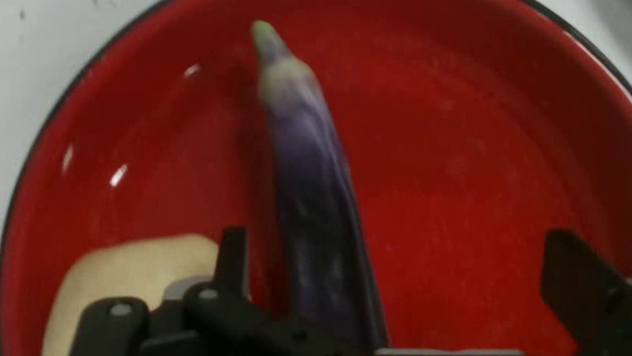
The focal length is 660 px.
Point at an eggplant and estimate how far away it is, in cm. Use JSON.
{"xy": [308, 192], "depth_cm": 24.4}
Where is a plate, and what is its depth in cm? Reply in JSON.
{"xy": [456, 84], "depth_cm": 26.7}
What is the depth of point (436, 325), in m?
0.254
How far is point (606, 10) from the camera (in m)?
0.269
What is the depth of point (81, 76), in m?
0.262
